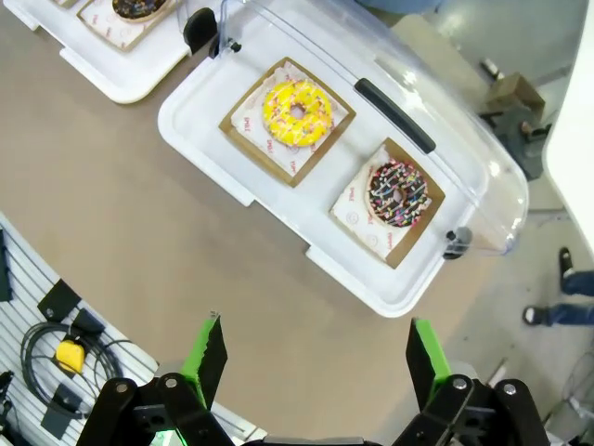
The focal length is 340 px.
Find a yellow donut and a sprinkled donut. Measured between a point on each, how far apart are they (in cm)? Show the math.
Yellow donut: at (291, 95), depth ≈ 42.4 cm
Sprinkled donut: at (396, 190), depth ≈ 46.3 cm
Difference in the image plane ≈ 19.2 cm
Depth difference = 46.3 - 42.4 = 3.9 cm
Distance = √(difference in the image plane² + depth difference²) = √(19.2² + 3.9²) = 19.6 cm
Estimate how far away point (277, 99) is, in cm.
42.1
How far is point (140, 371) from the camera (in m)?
0.57
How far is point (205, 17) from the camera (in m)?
0.36
